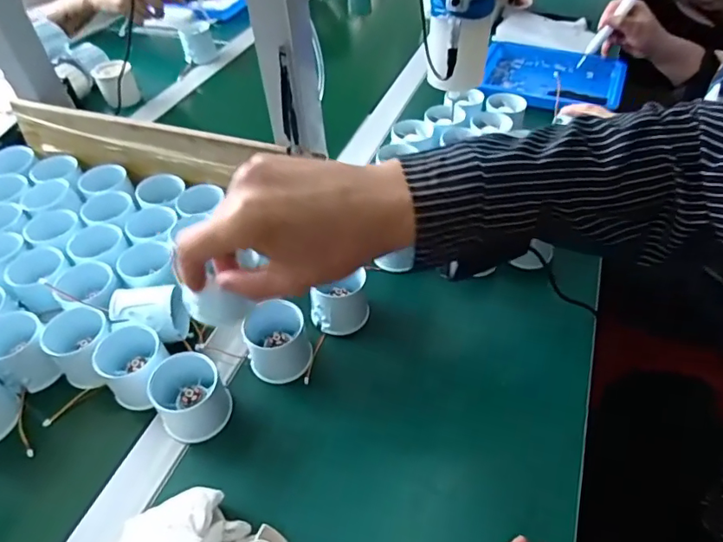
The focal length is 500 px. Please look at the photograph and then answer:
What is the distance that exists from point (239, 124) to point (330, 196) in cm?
78.0

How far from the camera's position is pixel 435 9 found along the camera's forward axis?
43.4cm

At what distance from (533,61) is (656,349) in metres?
0.536

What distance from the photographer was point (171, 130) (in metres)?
0.544

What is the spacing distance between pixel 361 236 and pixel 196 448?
0.778 feet

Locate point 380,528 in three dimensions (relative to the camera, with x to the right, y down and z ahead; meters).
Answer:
(0.014, 0.187, 0.365)

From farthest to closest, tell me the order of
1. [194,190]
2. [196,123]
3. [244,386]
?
1. [196,123]
2. [194,190]
3. [244,386]

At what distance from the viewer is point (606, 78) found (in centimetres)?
80.7

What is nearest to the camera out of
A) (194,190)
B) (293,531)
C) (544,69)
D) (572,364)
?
(293,531)

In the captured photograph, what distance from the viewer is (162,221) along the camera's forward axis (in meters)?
0.549

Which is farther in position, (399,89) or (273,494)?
(399,89)

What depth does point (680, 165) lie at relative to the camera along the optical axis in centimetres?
33.4

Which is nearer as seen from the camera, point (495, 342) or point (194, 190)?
point (495, 342)

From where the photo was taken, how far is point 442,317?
0.516 meters

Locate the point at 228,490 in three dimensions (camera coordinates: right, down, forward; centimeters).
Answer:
(-9.8, 16.2, 37.7)

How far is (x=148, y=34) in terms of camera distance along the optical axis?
3.480 feet

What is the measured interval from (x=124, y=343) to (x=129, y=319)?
0.021 metres

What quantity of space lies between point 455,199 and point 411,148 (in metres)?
0.313

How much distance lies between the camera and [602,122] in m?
0.339

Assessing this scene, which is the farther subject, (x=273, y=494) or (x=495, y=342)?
(x=495, y=342)

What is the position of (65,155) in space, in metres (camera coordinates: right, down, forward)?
(-0.363, -0.142, 0.632)

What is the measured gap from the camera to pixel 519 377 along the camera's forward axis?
48.9 centimetres

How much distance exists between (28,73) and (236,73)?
0.388 metres
